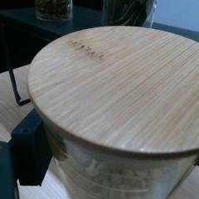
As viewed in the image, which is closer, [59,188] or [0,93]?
[59,188]

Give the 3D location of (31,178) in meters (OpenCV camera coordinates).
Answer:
(-0.027, 0.032, 0.073)

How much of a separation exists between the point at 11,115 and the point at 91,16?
0.286 m

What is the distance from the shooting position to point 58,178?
302 mm

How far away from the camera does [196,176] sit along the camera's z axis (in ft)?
1.045

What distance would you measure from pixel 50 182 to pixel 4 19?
0.963ft

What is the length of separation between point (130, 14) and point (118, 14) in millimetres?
13

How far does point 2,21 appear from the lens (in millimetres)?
331

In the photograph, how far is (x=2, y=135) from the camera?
1.231ft

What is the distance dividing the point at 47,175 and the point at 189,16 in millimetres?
1700

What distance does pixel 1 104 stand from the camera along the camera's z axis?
18.14 inches

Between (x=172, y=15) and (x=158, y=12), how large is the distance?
0.130 m

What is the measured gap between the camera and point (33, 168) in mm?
72

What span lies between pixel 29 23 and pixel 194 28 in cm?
164.1

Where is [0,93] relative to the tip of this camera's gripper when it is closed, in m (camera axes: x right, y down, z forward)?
(-0.282, -0.021, 0.385)

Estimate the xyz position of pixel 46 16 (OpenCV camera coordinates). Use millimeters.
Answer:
(-88, -138, 301)

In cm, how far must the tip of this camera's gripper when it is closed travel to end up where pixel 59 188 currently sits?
23.5

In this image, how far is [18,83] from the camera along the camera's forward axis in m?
0.547

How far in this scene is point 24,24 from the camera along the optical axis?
28.8 centimetres

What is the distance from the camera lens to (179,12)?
1539 mm

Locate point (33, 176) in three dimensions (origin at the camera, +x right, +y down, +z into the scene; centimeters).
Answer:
(-2.7, 3.1, 7.3)
